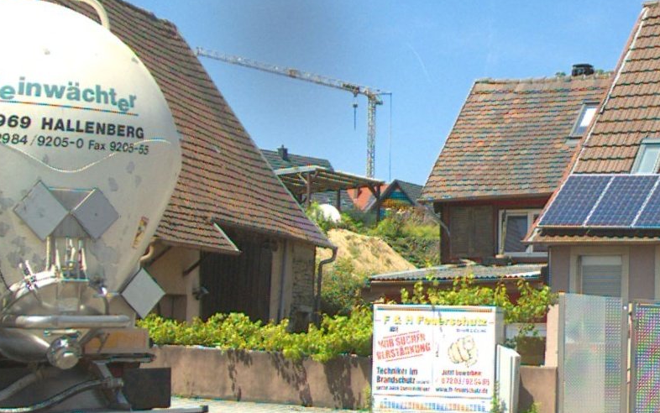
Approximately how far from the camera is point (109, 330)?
990 cm

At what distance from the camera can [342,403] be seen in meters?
20.2

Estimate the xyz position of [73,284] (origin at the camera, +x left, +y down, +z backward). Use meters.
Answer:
(1.79, 0.54, -9.95)

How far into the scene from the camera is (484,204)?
30.6 meters

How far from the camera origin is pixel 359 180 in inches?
2111

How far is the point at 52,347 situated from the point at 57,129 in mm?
1478

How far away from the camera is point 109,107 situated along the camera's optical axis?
1036 centimetres

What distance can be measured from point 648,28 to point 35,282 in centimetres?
2116

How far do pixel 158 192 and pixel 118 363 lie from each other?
1.33m

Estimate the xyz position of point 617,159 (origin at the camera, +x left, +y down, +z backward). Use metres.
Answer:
(-5.63, -0.92, -26.41)

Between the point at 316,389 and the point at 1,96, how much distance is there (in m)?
11.1

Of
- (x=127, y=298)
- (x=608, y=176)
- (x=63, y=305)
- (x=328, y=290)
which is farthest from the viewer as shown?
(x=328, y=290)

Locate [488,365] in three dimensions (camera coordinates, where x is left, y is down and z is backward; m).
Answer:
(-2.19, 2.12, -18.85)

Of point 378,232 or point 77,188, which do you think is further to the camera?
point 378,232

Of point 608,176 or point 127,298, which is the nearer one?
point 127,298

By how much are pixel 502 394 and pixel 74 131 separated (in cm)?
1004

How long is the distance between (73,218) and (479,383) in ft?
32.6

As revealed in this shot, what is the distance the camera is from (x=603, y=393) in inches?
746

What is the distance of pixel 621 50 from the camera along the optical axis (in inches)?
1111

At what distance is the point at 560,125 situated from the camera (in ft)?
100

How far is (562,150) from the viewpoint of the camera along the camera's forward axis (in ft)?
98.4

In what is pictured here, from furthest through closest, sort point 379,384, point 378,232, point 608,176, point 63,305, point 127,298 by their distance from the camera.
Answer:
1. point 378,232
2. point 608,176
3. point 379,384
4. point 127,298
5. point 63,305

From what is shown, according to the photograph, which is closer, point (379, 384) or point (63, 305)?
point (63, 305)
